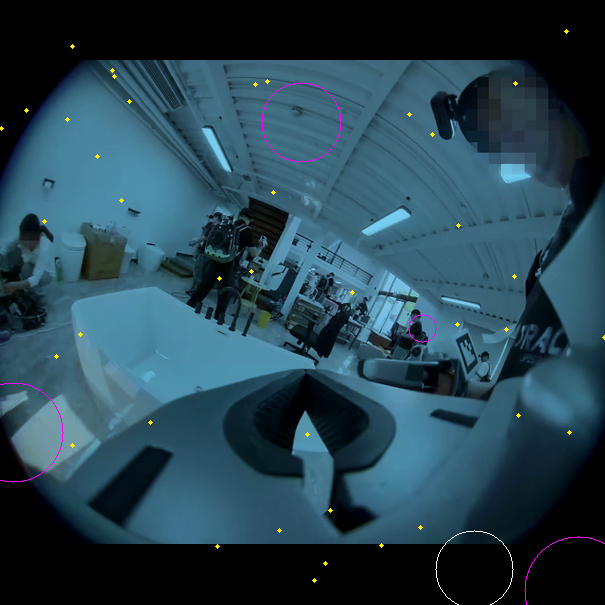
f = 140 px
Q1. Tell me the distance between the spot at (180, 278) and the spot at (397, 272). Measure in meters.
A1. 5.38m

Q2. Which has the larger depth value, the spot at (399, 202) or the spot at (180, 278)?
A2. The spot at (180, 278)

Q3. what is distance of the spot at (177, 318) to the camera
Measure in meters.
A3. 0.81m

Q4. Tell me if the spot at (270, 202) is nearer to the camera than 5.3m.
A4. Yes

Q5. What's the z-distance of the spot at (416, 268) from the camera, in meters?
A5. 3.03m

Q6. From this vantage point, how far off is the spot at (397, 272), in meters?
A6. 3.55m

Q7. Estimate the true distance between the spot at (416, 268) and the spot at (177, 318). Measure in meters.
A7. 4.43m

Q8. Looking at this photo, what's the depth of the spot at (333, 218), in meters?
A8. 2.98m

